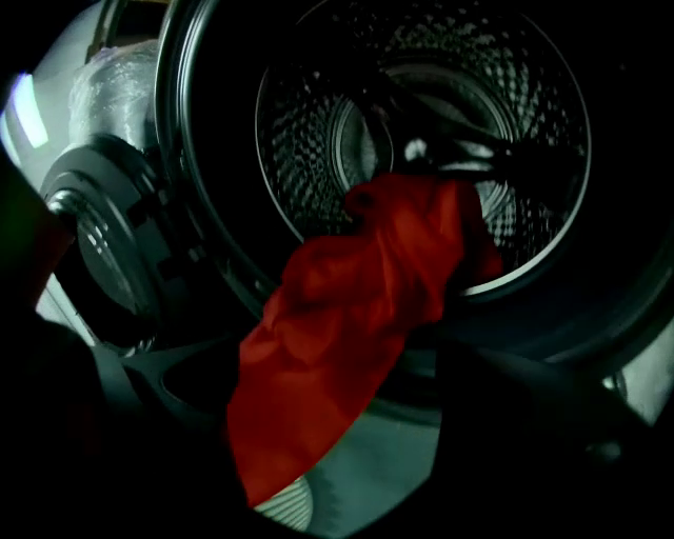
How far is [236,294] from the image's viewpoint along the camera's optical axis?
220mm

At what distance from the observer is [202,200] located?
0.431ft

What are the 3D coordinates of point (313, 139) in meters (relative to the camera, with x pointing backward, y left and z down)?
(-0.363, 0.058, -0.347)

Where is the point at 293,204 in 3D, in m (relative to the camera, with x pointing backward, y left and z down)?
(-0.358, 0.098, -0.149)

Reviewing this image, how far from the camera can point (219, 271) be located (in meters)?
0.20

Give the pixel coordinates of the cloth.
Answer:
[337, 338]

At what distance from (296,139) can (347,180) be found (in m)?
0.22

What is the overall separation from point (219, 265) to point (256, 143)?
0.17 metres

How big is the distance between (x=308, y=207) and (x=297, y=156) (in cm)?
13.4

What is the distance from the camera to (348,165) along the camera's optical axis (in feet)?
1.54

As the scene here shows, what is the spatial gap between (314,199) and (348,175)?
17.5 centimetres

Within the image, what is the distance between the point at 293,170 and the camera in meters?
0.34

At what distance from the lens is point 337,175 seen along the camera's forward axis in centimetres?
49.2

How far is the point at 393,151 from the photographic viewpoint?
0.35m

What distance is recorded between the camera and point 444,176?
34.7 cm

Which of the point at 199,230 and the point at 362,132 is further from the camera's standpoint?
the point at 362,132
